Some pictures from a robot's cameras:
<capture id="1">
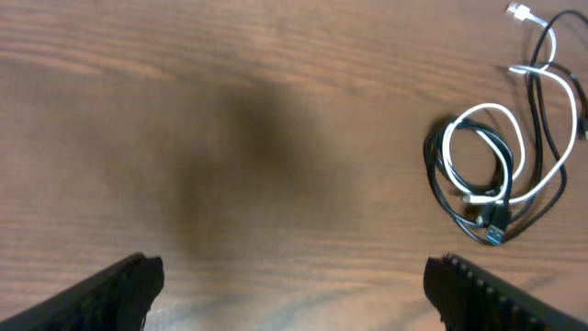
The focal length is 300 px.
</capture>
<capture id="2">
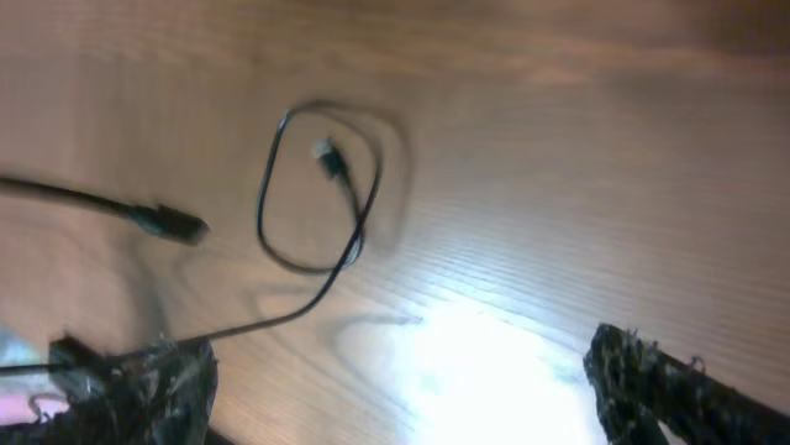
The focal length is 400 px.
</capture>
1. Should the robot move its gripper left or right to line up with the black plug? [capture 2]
Left.
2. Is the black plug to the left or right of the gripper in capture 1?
Right.
